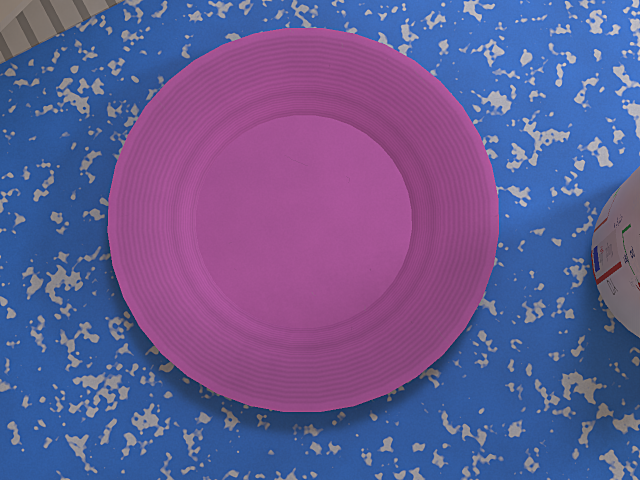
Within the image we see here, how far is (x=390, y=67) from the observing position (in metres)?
0.584

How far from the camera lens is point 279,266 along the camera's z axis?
22.84 inches

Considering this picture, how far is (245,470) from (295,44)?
178 mm

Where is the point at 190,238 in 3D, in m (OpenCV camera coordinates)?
(-0.054, -0.001, 0.581)

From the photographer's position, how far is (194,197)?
23.02 inches

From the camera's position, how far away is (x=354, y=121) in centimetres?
58.9

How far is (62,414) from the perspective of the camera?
0.575 metres

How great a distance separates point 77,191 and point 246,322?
0.301ft

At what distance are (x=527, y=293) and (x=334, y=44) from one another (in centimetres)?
13.1

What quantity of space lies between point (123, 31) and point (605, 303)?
234 mm

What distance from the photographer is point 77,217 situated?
1.933 feet

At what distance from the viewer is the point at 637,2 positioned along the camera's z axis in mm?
601

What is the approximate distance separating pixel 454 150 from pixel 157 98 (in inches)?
4.93

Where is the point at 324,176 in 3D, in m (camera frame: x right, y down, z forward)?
(0.002, -0.027, 0.586)

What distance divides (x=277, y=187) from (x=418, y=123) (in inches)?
2.54

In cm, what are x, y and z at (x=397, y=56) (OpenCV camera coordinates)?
(3.2, -7.6, 58.4)

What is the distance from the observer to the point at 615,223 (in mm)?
528

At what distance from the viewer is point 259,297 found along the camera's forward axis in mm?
578
